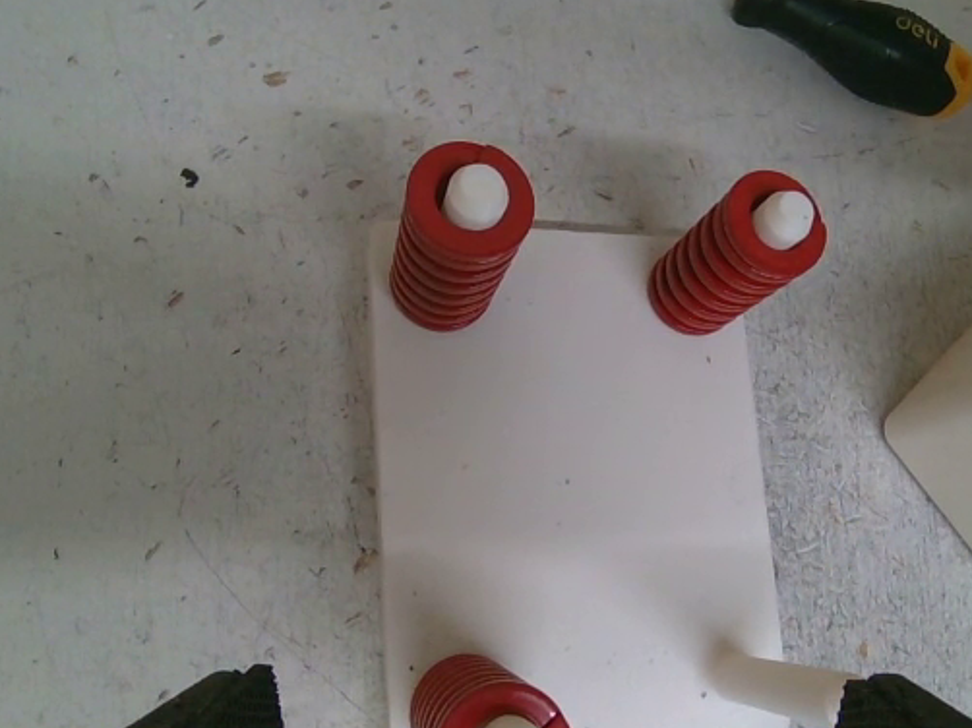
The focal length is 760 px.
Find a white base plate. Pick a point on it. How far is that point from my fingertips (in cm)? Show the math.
Where the fingertips would meet: pixel (567, 718), depth ≈ 9.5 cm
White base plate: pixel (574, 492), depth ≈ 22.3 cm
Forward = object depth - fingertip depth = 22.3 - 9.5 = 12.8 cm
Right of the fingertips ≈ 0.3 cm
Down from the fingertips ≈ -2.2 cm
Total distance = sqrt(forward^2 + right^2 + down^2) = sqrt(12.8^2 + 0.3^2 + (-2.2)^2) = 13.0 cm
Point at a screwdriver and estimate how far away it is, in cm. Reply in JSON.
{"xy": [880, 47], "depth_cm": 27.7}
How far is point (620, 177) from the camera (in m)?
0.262
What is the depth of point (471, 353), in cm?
22.2
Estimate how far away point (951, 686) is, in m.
0.267
